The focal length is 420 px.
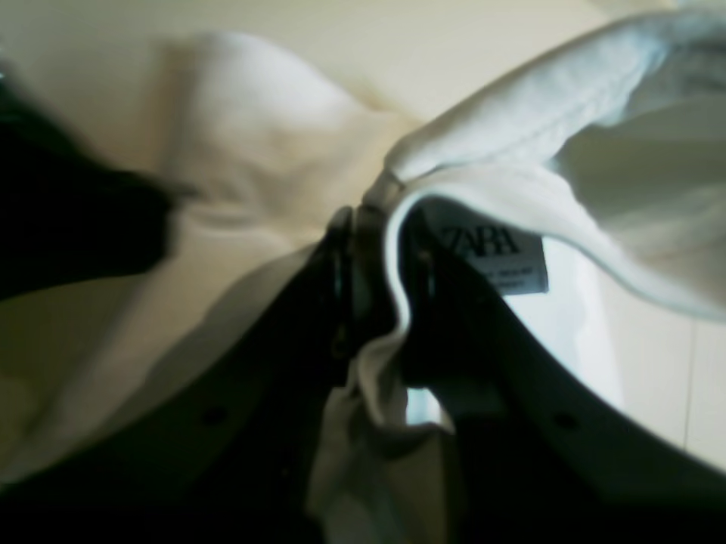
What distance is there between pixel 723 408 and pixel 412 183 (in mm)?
394

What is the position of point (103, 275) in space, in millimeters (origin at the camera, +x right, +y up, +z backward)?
(-111, -1, -185)

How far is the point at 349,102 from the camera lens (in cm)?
26.6

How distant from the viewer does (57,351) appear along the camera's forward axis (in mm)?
177

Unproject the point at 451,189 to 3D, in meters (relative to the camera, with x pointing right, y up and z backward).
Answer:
(0.022, 0.021, -0.102)

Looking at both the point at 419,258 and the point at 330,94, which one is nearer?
the point at 419,258

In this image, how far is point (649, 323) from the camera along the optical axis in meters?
0.324

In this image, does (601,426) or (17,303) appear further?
(17,303)

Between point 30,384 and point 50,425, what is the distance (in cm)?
1.8

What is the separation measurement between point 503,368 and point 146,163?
21.1 cm

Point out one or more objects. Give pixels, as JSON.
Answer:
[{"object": "T-shirt", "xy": [660, 188]}]

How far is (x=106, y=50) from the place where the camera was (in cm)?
22.6

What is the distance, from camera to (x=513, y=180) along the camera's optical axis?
105 millimetres

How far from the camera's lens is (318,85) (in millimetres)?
257

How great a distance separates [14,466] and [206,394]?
0.157 m

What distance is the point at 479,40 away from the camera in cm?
35.1

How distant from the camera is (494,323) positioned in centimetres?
7.4

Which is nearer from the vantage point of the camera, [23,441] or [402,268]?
[402,268]
